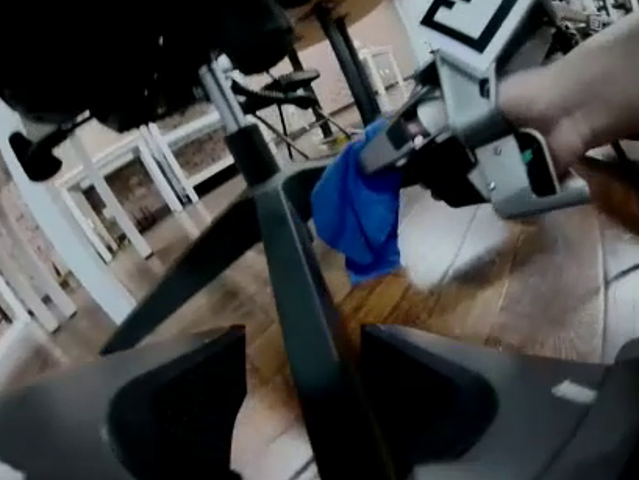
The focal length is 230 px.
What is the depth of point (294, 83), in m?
1.013
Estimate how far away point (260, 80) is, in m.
2.842
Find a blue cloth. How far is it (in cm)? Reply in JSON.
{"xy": [355, 207], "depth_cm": 24.1}
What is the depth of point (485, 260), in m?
0.230
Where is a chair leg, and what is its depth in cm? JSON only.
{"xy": [233, 232], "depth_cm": 29.0}
